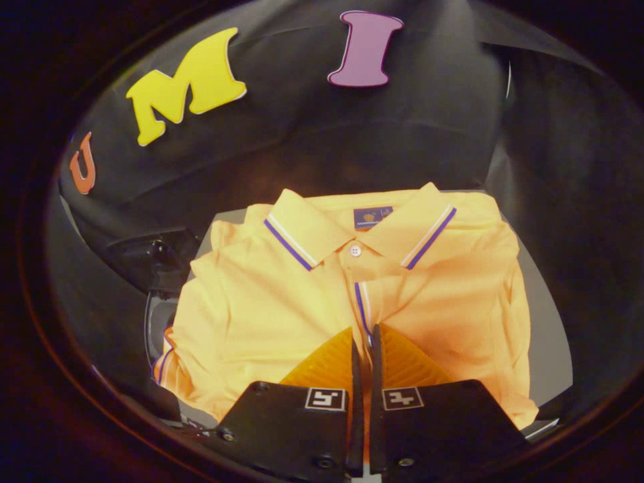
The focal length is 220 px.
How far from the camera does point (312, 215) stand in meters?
0.197

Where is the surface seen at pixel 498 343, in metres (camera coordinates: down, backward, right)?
(0.085, -0.097, 0.118)

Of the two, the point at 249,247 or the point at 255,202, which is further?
the point at 255,202

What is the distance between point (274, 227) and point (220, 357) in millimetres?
143

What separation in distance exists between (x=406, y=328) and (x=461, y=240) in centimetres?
10.1

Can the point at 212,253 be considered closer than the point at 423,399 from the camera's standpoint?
No

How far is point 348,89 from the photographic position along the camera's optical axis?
0.363 metres

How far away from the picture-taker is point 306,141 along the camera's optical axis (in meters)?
0.482

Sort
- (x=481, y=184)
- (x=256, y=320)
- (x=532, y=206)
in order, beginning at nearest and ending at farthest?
1. (x=256, y=320)
2. (x=532, y=206)
3. (x=481, y=184)

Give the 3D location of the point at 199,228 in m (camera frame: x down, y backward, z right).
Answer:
(-0.055, -0.705, -0.461)

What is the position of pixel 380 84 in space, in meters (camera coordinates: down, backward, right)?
(-0.408, -0.344, 0.100)

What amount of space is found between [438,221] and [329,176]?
17.43 inches

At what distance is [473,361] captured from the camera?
0.095 metres

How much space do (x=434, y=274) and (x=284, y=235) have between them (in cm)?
13.2

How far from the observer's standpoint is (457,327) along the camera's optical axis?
11.6cm

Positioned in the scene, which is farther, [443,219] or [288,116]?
[288,116]

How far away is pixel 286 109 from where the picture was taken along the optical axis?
403 mm

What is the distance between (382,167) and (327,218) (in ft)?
1.362

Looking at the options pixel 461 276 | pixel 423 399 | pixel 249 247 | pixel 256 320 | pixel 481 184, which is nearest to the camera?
pixel 423 399

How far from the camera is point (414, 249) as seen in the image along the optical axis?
0.540 ft

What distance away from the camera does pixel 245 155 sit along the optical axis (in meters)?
0.499

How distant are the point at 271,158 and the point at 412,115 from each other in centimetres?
37.3

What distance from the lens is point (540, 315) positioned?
0.104 m
